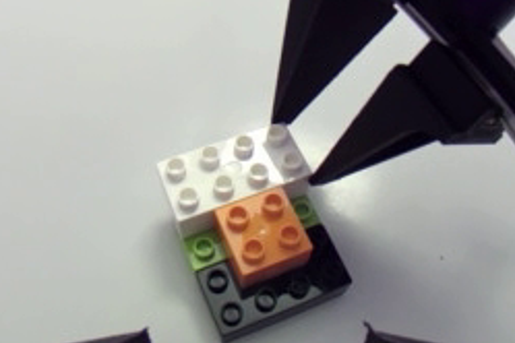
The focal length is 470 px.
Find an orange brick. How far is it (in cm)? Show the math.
Location: (267, 244)
Endpoints: (248, 198), (278, 273)
Apparent span = √((278 − 248)² + (273 − 198)²) = 81 px
Real span ≈ 3.4 cm
Distance from the camera = focal length × real span / apparent span = 470 × 3.4 / 81 = 19.7 cm
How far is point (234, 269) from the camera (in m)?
0.203
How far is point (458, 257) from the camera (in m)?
0.232
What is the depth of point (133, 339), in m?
0.108
